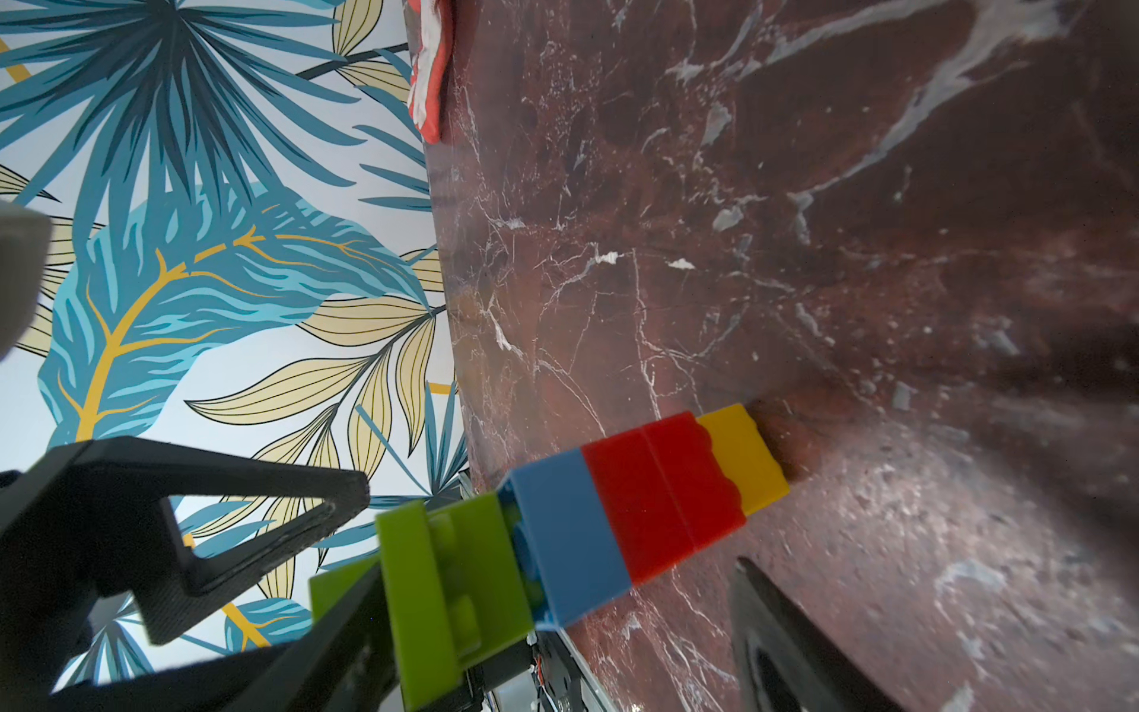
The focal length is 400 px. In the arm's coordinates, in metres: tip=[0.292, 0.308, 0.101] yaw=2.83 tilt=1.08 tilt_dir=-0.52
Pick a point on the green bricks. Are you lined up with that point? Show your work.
Green bricks: pixel (451, 574)
Spot straight below the gripper: (762, 489)
Gap right in the image ≈ -0.003 m
Gap up in the image ≈ 0.010 m (as if seen from straight overhead; perspective puts the point's pixel below the landing spot)
Image right, in the arm's axes = (cos(yaw), sin(yaw)) = (cos(2.83), sin(2.83)) = (-0.952, 0.307)
Image up, in the arm's axes = (-sin(yaw), cos(yaw)) = (-0.307, -0.952)
Move = gap right × image right + gap up × image up = -0.003 × (-0.952, 0.307) + 0.010 × (-0.307, -0.952) = (0.000, -0.010) m
New position = tip + move = (0.292, 0.308) + (0.000, -0.010) = (0.292, 0.298) m
Length of the move = √(0.000² + (-0.010)²) = 0.010 m
Lined up (within 0.02 m)? 0.010 < 0.02, so yes
